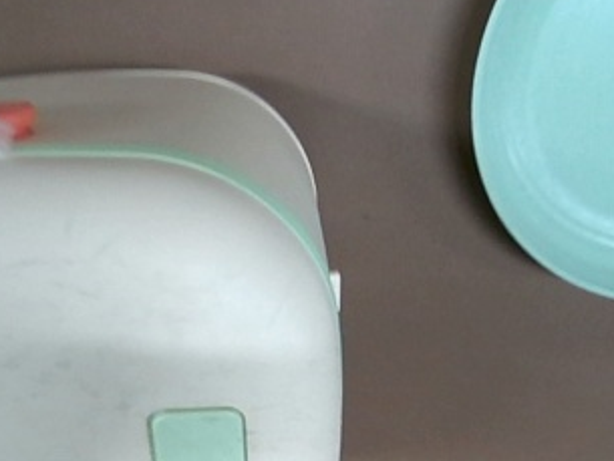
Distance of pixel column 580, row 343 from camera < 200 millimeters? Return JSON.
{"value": false}
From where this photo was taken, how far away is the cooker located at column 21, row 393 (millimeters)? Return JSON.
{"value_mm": 195}
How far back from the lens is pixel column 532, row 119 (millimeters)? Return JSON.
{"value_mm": 353}
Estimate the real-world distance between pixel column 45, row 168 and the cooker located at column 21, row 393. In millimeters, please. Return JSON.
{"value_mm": 59}
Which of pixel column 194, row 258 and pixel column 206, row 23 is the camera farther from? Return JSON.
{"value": "pixel column 206, row 23"}
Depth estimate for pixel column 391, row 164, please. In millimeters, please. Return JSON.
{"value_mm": 366}
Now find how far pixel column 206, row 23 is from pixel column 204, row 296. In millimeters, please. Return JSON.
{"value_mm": 185}
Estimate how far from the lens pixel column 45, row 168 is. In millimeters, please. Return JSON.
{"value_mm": 196}
